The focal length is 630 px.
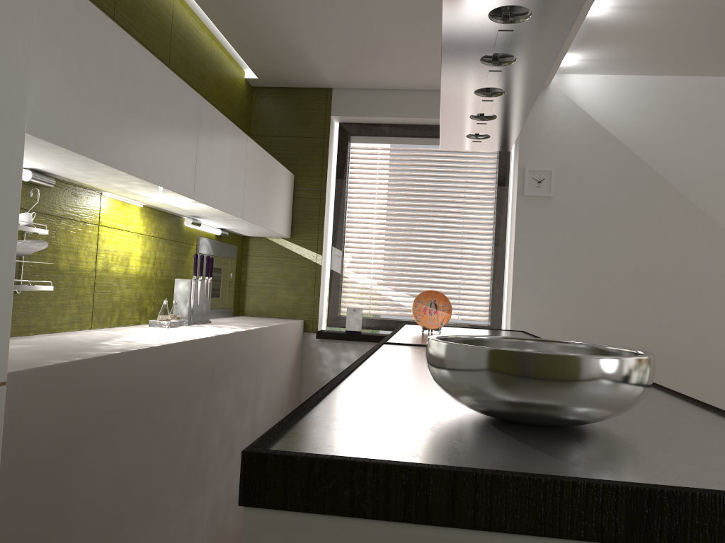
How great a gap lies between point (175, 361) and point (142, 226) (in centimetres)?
93

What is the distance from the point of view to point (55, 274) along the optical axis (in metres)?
2.22

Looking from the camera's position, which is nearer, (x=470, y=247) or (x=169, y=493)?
(x=169, y=493)

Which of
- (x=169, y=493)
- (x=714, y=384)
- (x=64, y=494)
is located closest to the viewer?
(x=64, y=494)

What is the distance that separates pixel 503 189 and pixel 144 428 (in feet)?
9.92

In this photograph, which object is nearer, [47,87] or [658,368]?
[47,87]

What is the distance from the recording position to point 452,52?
1774mm

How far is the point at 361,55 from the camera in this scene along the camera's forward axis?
11.9ft

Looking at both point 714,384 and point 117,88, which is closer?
point 117,88

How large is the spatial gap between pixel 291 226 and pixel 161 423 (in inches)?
92.7

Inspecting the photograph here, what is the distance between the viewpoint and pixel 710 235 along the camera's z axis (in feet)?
12.6

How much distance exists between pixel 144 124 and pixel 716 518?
2.00m

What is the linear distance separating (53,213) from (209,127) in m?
0.77

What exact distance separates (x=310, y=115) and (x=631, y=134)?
208 cm

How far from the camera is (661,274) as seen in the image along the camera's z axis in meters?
3.87

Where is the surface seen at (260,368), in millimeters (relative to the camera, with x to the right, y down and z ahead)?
(-521, 496, 3222)

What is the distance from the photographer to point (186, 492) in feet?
7.59

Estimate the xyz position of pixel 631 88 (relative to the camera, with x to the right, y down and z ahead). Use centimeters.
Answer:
(168, -115, 393)

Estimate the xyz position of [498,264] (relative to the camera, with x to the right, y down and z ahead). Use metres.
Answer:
(0.92, -0.05, 4.25)

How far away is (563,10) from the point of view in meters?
1.48

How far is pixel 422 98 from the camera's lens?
13.8 ft

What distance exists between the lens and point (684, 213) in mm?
3866

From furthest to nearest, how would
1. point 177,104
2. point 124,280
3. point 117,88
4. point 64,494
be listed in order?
point 124,280
point 177,104
point 117,88
point 64,494
